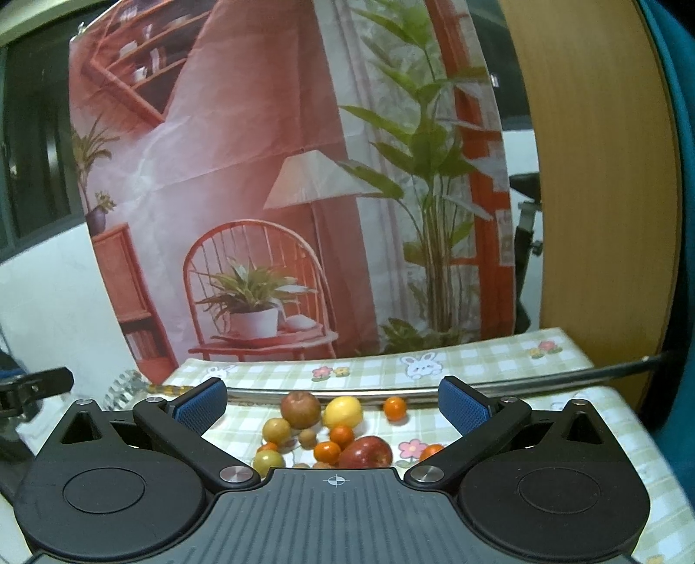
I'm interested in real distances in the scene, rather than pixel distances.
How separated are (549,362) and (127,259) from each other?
44.68 inches

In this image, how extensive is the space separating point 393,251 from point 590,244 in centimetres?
47.1

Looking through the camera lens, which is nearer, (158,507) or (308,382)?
(158,507)

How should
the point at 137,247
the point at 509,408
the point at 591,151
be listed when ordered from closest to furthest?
1. the point at 509,408
2. the point at 591,151
3. the point at 137,247

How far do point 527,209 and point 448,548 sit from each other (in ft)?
3.65

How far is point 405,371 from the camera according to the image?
24.16 inches

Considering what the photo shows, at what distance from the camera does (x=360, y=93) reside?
2.133 feet

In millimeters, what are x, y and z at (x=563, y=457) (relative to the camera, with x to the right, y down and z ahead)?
(51, 34, 53)

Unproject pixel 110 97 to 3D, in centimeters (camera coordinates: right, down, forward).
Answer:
(-68.6, -63.2, 66.5)

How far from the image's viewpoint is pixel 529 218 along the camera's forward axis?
2.985ft

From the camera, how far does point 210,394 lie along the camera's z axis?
0.356 feet

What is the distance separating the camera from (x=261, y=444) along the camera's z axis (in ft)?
1.60

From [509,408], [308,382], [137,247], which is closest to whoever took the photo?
[509,408]

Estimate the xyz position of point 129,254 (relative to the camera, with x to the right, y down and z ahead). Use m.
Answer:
(-0.631, -0.150, 0.851)

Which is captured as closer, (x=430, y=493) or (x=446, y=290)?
(x=430, y=493)

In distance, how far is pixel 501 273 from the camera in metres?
0.78

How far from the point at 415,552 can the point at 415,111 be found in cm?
81.0

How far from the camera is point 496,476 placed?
0.05 meters

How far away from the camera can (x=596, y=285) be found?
467 millimetres

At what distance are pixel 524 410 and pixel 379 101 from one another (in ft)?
2.52

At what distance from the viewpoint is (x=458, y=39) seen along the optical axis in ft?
1.84

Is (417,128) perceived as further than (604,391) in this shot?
Yes

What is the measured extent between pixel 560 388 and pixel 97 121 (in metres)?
1.36
